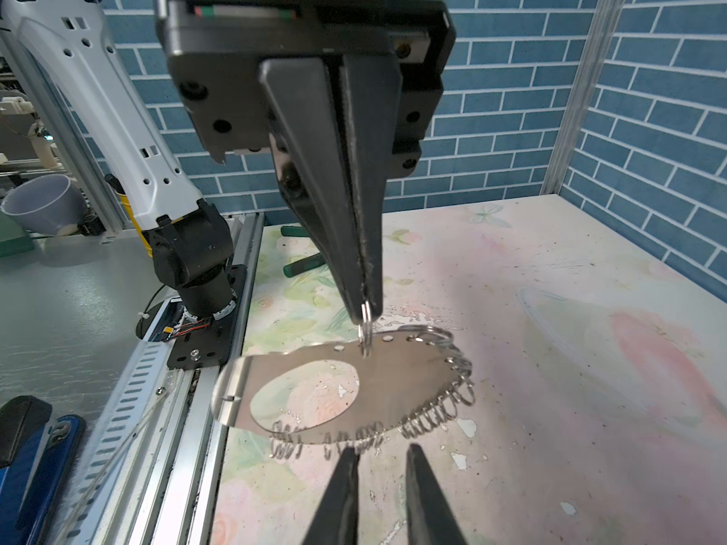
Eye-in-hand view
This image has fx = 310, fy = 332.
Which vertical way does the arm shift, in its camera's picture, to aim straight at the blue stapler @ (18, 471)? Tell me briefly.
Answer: Needs to go down.
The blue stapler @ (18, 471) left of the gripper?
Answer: yep
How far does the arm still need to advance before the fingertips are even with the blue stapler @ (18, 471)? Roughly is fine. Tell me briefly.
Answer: Around 10 centimeters to go.
